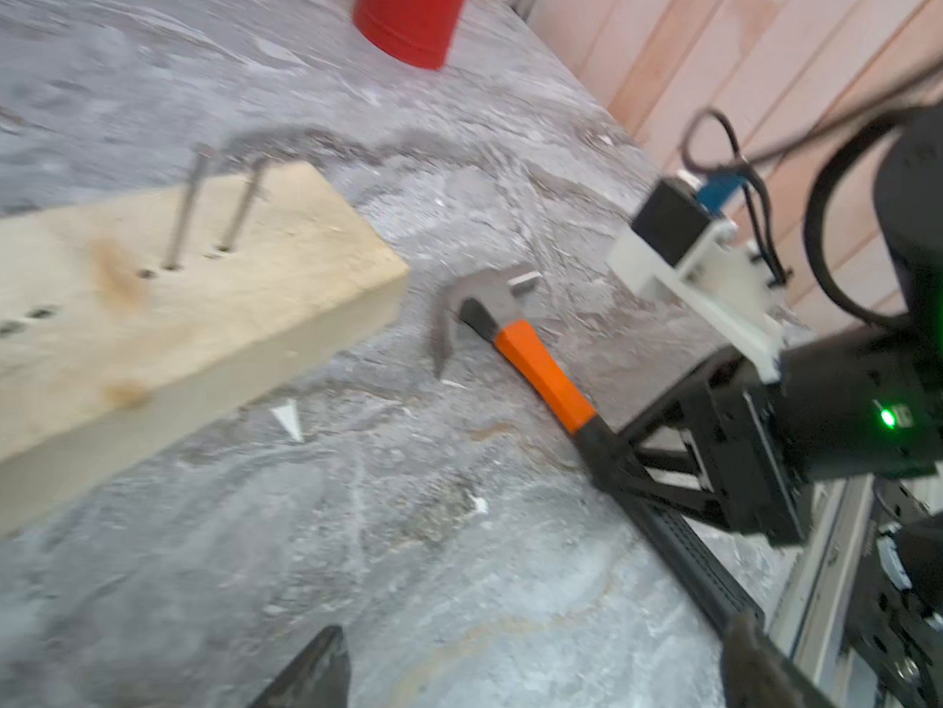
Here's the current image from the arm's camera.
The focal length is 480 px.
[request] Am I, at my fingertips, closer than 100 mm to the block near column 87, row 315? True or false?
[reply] False
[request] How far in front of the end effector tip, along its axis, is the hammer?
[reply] 186 mm
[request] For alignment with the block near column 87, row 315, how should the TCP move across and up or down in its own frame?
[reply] 147 mm to the left / 31 mm up
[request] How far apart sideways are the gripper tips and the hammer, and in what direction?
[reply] 3 mm to the right
